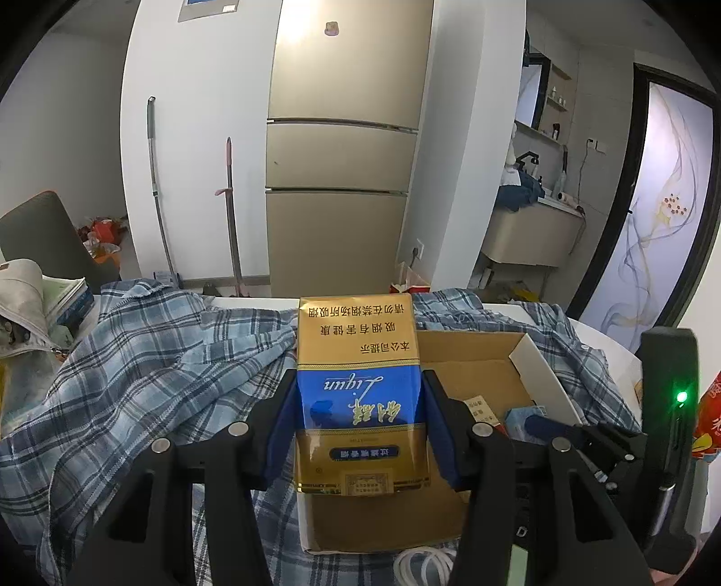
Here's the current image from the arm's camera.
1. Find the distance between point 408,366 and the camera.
4.3 in
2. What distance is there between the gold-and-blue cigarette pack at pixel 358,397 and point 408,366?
0.9 in
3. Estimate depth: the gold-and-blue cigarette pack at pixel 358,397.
4.2 in
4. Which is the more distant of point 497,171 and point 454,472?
Point 497,171
